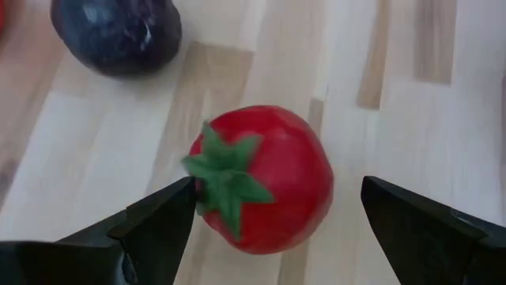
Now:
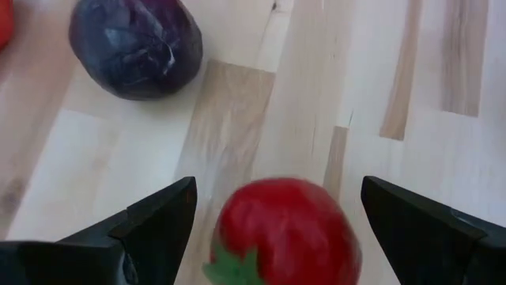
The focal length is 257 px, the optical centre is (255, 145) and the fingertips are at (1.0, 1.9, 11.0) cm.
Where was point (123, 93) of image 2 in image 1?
[104, 68]
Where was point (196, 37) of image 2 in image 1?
[173, 16]
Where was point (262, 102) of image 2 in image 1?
[240, 81]
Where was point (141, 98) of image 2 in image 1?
[121, 75]
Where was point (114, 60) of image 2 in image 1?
[92, 35]
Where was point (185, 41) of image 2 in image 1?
[162, 19]
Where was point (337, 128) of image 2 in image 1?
[314, 101]
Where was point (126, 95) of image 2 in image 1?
[107, 71]
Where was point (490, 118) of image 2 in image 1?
[465, 84]
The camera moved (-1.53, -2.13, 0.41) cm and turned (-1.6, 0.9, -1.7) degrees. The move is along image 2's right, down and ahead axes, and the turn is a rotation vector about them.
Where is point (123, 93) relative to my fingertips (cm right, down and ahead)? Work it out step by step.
Same point in image 1: (104, 68)
Lens distortion: small
With the camera's turn undone = (104, 68) rotated by (1.6, -0.9, 1.7) degrees = (100, 55)
Parallax in y = 55 - 93 = -38 px
Pixels from centre = 55 - 145 = -90 px
Depth = (focal length * move down - pixels from centre * move ahead) / parallax = (257 * (-2.13) - (-90) * 0.41) / (-38) = (-547.41 - (-36.9)) / (-38) = -510.51 / (-38) = 13.4 cm
Right of the camera = (x - centre x) * depth / focal length = (123 - 255) * 13.4 / 257 = -6.9 cm
Down from the camera = (y - centre y) * depth / focal length = (93 - 145) * 13.4 / 257 = -2.7 cm
Offset = (right, down, depth) - fingertips = (-6.9, -2.7, 13.4) - (1.0, 1.9, 11.0) = (-7.9, -4.6, 2.4) cm
Would the fingertips close on that exact spot? no
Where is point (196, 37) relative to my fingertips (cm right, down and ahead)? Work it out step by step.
Same point in image 1: (173, 16)
Lens distortion: small
With the camera's turn undone = (173, 16) rotated by (1.6, -0.9, 1.7) degrees = (171, 4)
Parallax in y = 4 - 37 = -33 px
Pixels from centre = 4 - 145 = -141 px
Depth = (focal length * move down - pixels from centre * move ahead) / parallax = (257 * (-2.13) - (-141) * 0.41) / (-33) = (-547.41 - (-57.81)) / (-33) = -489.6 / (-33) = 14.8 cm
Right of the camera = (x - centre x) * depth / focal length = (196 - 255) * 14.8 / 257 = -3.4 cm
Down from the camera = (y - centre y) * depth / focal length = (37 - 145) * 14.8 / 257 = -6.2 cm
Offset = (right, down, depth) - fingertips = (-3.4, -6.2, 14.8) - (1.0, 1.9, 11.0) = (-4.4, -8.1, 3.8) cm
Would the fingertips close on that exact spot? no
